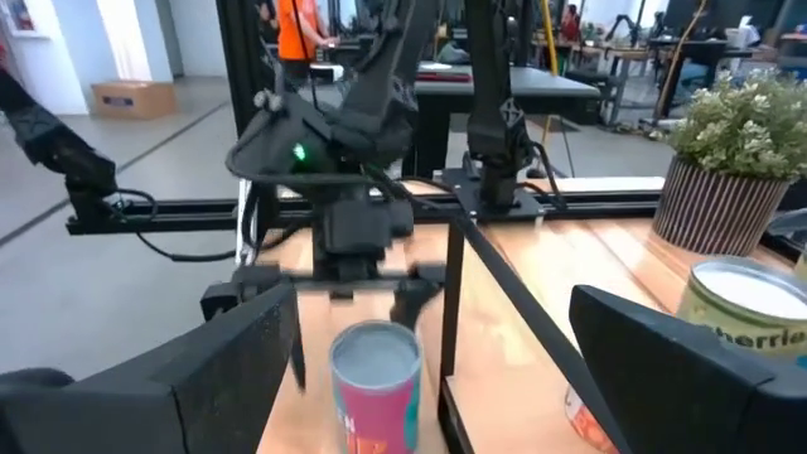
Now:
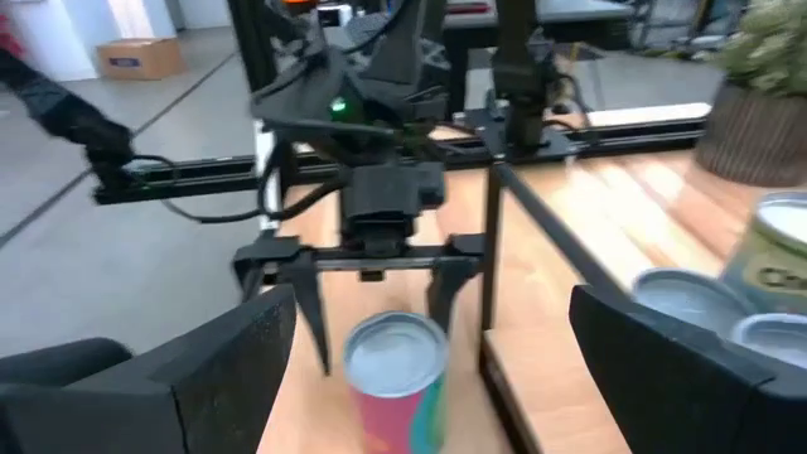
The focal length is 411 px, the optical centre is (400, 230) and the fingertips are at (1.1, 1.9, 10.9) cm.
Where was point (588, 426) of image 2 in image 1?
out of view
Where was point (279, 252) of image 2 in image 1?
[259, 277]
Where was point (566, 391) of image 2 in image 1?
[522, 441]
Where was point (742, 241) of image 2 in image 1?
[682, 299]
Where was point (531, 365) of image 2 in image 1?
[489, 413]
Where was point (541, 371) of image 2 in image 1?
[499, 419]
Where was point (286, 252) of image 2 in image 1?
[266, 277]
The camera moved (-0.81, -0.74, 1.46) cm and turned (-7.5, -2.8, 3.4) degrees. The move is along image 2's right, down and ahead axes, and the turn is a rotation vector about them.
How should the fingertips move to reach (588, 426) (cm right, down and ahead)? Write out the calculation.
In image 1: out of view, so can't triangulate
Depth by eye ≈ 23.9 cm
Right of the camera ≈ 11.1 cm
Down from the camera ≈ 11.6 cm
From the fingertips = (right, down, depth) - fingertips = (11.1, 11.6, 23.9) - (1.1, 1.9, 10.9) = (10.0, 9.7, 13.0) cm
Between the fingers? no
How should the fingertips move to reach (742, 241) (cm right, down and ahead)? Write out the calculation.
In image 1: (682, 299)
Lens distortion: small
Without the rotation = (682, 299) rotated by (7.5, 2.8, -3.4) degrees = (711, 228)
Parallax in x = 711 - 742 = -31 px
Pixels from centre = 711 - 400 = 311 px
Depth = (focal length · move right - pixels from centre · move ahead) / parallax = (411 · (-0.81) - 311 · 1.46) / (-31) = (-332.91 - 454.06) / (-31) = -786.97 / (-31) = 25.4 cm
Right of the camera ≈ 21.4 cm
Down from the camera ≈ 0.7 cm
From the fingertips = (right, down, depth) - fingertips = (21.4, 0.7, 25.4) - (1.1, 1.9, 10.9) = (20.3, -1.2, 14.5) cm
Between the fingers? no
